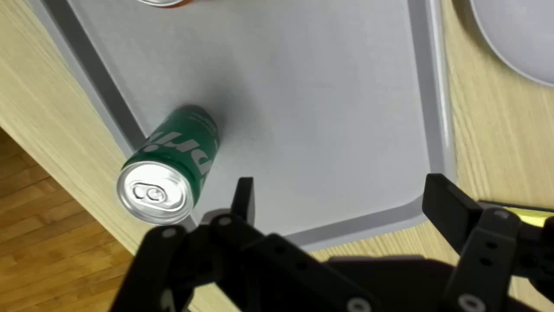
Which is closer to where the photo was taken from, the green cylindrical metal can at [181, 147] or the grey round plate at [520, 38]?
Answer:
green cylindrical metal can
Which is the more distant of the pale wooden counter at [485, 142] and the spot at [43, 291]?
Answer:
spot at [43, 291]
what depth is the grey rectangular plastic-looking tray at [324, 130] at
Report lengths in inches. Just the number.
Answer:
12.3
From where this photo was taken, how far away is the spot at [219, 116] (inches)? Just the number.
Answer:
12.0
In the actual world, the pale wooden counter at [485, 142] is how far from the green cylindrical metal can at [181, 147] (inches)? Just the number.
Answer:
11.6
Please tell me the depth of the spot at [201, 17] as seen from the camera. Report lengths in inches. Just the number.
Answer:
10.4
Give me the range from the camera to the spot at [245, 171]. Report lengths in inches. Just the number.
Answer:
13.1
How far are the grey rectangular plastic-looking tray at [324, 130] and the grey round plate at [520, 38] from each other (inches)? Just the number.
Answer:
7.2
